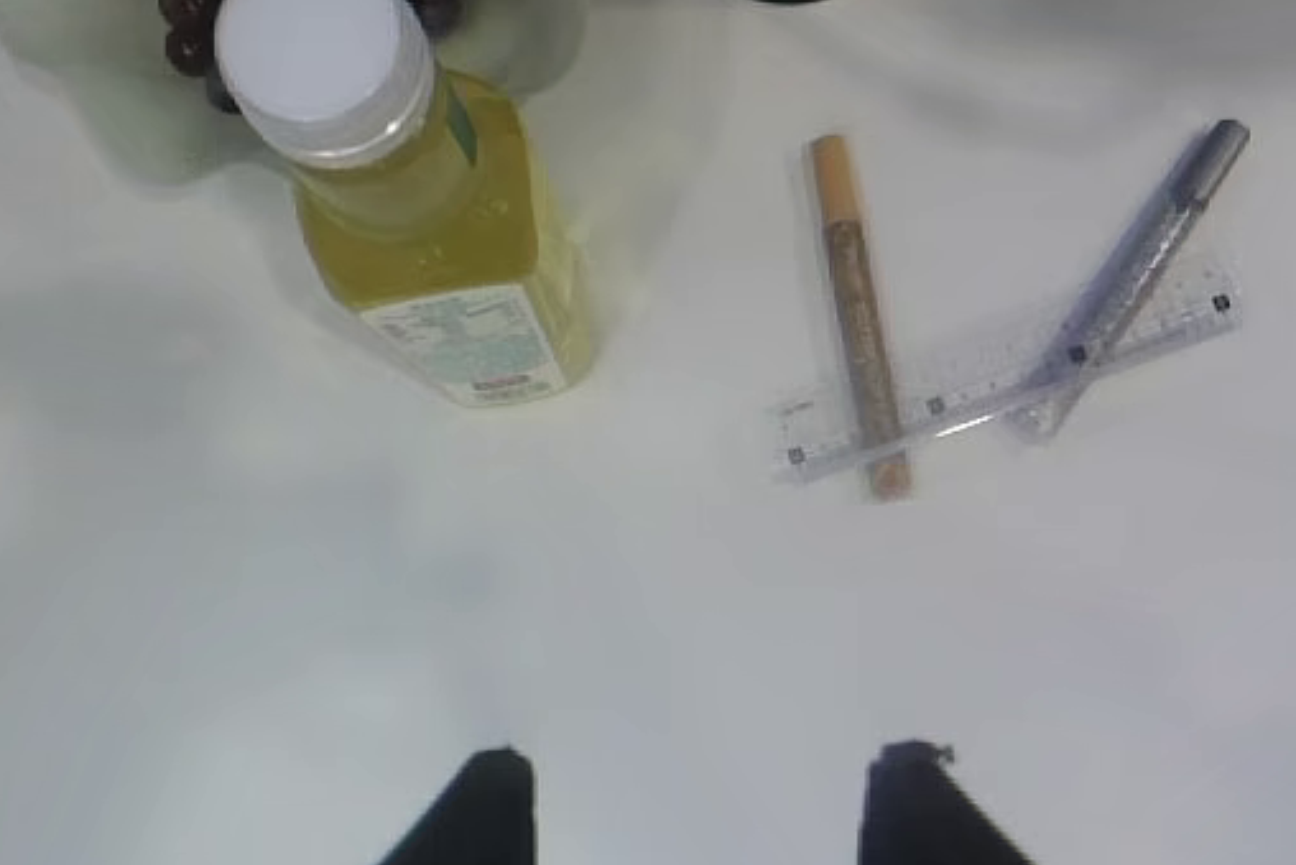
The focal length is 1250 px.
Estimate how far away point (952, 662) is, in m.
0.42
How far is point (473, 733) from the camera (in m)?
0.43
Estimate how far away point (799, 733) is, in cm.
42.0
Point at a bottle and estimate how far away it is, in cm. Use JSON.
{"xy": [434, 238], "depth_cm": 30.3}
